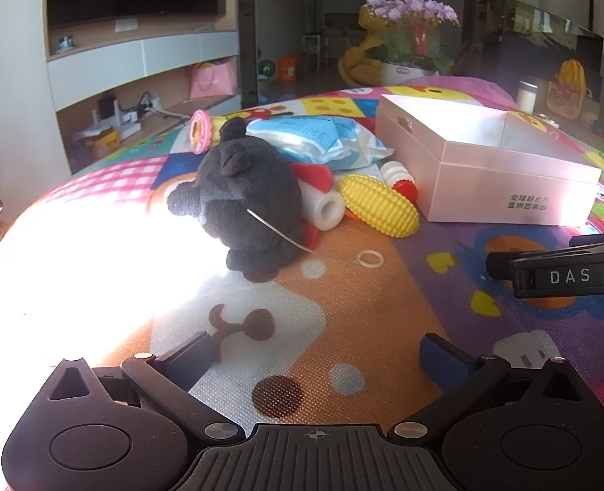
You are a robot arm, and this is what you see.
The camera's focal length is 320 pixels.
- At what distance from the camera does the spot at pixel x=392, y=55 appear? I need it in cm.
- Roughly 114.6 centimeters.
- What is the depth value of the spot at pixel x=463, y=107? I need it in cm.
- Roughly 35.7 centimeters from the viewpoint.
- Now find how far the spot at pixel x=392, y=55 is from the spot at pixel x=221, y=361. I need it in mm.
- approx 1379 millimeters
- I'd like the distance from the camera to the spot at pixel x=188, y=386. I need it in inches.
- I'd say 4.2 inches.
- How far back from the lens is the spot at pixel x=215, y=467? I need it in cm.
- I'd estimate 4.8 centimeters.
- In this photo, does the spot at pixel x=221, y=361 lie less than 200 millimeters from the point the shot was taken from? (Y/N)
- Y
